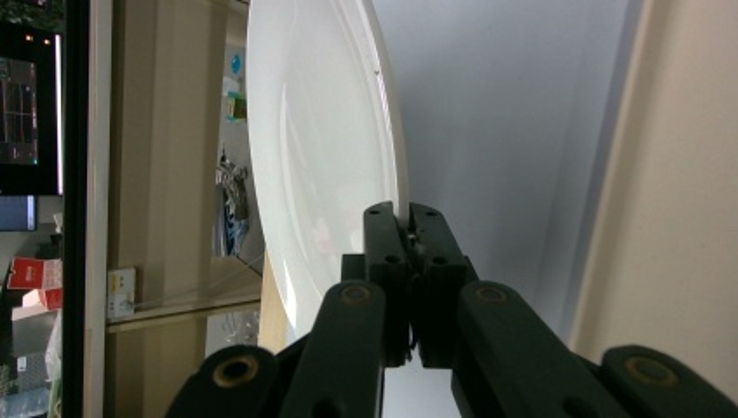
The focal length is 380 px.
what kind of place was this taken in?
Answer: It looks like an indoor workspace or lab, with a monitor and assorted clutter in the background.
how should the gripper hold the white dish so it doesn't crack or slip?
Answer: gently by the rim, low force
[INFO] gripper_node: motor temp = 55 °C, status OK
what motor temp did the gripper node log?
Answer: 55 °C
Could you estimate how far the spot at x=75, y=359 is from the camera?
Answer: About 32.4 inches from the camera.
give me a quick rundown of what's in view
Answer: A black two-finger gripper is at the rim of a large white dish, which appears on its side in the frame. Behind it is a smooth pale grey-blue area with a beige area beyond. On the left there's a cluttered background with a screen, a red and white box and some other odds and ends.
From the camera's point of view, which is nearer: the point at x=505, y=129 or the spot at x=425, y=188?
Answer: The point at x=505, y=129 sits closer.
